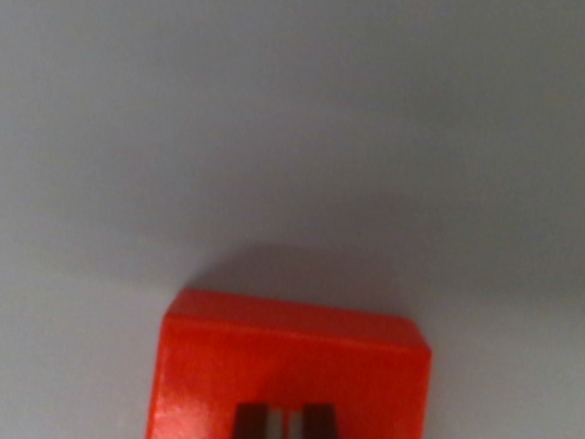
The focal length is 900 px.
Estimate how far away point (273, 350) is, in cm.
14.5
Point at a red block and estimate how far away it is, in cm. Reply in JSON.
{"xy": [290, 377], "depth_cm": 14.5}
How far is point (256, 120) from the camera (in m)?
0.163
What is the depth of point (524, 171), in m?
0.164
